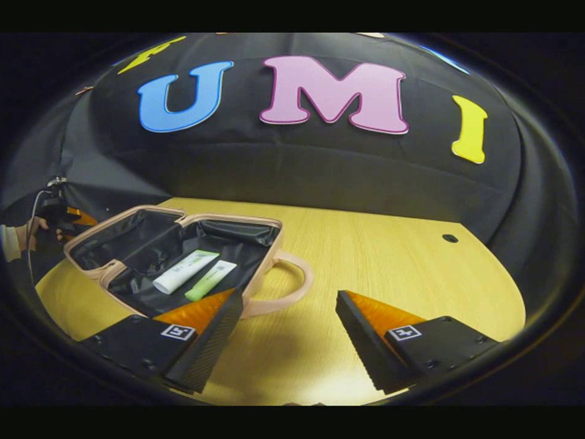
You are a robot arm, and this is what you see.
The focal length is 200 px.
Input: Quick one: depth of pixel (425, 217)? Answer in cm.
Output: I'd estimate 56.3 centimetres.
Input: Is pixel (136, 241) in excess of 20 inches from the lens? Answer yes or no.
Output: no
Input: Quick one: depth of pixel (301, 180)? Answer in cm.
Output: About 53.5 centimetres.
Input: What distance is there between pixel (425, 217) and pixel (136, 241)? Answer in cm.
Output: It's about 81.8 centimetres.
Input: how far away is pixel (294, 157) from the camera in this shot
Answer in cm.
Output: 48.6 centimetres or so.
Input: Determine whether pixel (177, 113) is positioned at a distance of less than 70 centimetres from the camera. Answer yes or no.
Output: yes
